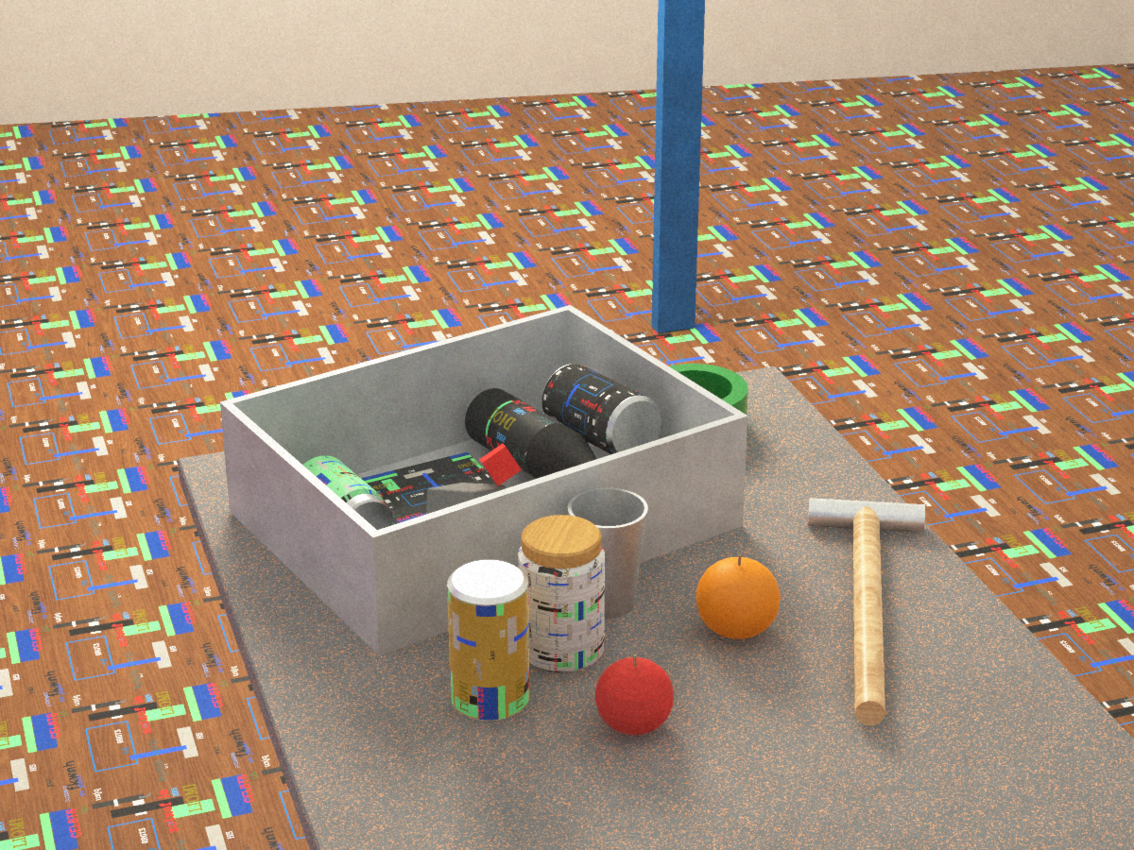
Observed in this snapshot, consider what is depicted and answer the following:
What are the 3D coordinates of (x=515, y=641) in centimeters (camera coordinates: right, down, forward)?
(-4.2, 17.7, 170.4)

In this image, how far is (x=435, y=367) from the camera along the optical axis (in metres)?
2.104

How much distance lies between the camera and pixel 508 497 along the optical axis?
1834mm

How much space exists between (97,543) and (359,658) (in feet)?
5.285

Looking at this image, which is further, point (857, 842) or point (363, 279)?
point (363, 279)

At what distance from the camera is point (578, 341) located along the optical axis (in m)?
2.170

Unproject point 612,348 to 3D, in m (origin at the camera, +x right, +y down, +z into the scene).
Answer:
(0.046, -0.077, 2.117)

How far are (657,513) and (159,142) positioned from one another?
3.270 m

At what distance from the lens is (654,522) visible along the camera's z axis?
1948mm

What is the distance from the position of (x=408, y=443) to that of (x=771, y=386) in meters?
0.419

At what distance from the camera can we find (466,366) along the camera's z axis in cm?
212.6

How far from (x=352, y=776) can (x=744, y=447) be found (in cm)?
52.5

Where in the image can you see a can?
(489, 640)

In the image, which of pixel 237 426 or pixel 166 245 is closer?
pixel 237 426

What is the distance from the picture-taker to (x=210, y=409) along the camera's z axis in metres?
3.735

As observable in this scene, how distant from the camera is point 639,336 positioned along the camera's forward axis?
4002 millimetres

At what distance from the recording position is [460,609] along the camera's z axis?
168.8 centimetres

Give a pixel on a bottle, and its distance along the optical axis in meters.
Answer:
(525, 433), 2.052 meters

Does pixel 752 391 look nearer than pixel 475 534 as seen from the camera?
No
